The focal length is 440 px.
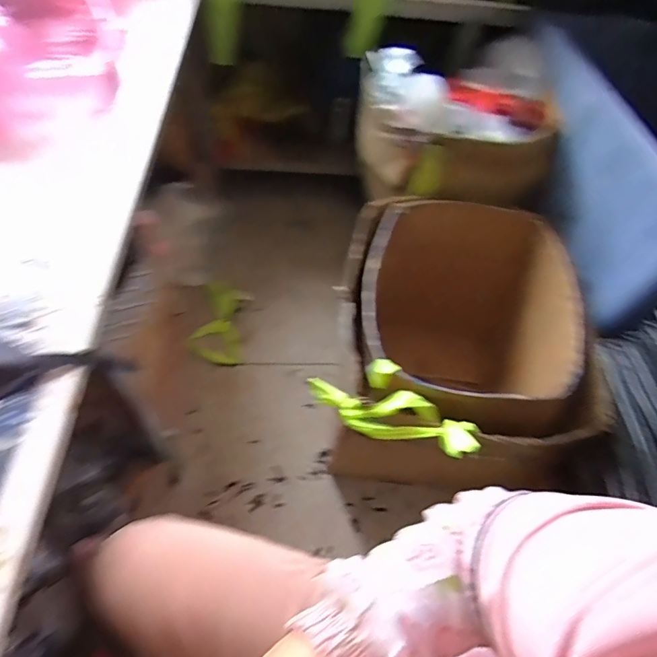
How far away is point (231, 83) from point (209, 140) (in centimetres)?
18.7

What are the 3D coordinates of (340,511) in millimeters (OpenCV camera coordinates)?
(32, 467, 1125)

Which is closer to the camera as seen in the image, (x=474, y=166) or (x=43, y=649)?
(x=43, y=649)

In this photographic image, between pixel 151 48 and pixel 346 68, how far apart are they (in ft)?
2.692

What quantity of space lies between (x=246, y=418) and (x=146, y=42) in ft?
3.024

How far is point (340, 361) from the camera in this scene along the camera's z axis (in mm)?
1250

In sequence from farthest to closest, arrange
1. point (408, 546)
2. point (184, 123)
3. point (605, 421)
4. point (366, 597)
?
point (184, 123), point (605, 421), point (408, 546), point (366, 597)

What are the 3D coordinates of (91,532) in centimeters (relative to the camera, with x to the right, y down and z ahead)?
(-46.3, 39.7, 85.8)

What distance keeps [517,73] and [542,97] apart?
0.370 ft

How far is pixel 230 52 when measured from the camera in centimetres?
130.6

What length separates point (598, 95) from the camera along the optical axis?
0.910 m

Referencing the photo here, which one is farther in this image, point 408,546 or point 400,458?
point 400,458

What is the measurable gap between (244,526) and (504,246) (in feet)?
3.116

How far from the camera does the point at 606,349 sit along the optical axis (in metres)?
0.789

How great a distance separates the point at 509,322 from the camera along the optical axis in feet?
4.108

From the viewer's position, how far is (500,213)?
106.6cm

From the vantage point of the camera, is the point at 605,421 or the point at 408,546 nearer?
the point at 408,546

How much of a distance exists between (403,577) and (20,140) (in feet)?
2.696

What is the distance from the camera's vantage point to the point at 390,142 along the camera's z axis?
104.7cm

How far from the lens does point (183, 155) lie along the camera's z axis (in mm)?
1399

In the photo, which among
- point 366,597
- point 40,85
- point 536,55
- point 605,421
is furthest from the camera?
point 536,55

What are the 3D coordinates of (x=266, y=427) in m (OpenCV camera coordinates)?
(-0.174, 0.281, 1.244)

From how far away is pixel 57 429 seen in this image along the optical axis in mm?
451
